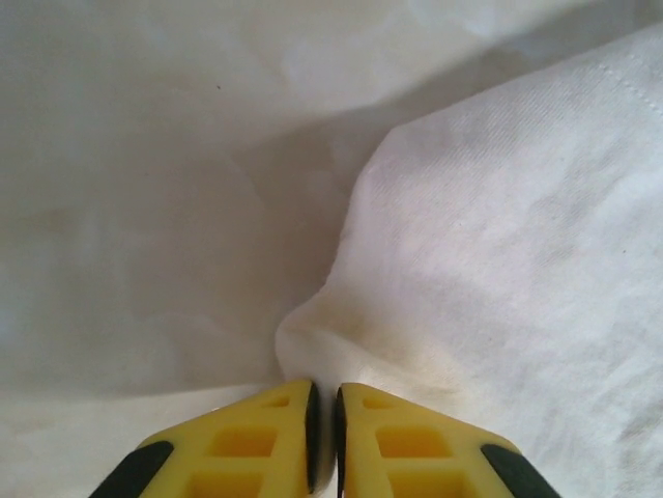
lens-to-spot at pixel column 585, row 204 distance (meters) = 0.11
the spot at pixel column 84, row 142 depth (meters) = 0.08
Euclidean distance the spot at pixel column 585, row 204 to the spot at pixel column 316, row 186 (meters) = 0.07
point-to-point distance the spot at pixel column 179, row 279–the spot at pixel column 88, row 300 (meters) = 0.02
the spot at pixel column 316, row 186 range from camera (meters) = 0.09
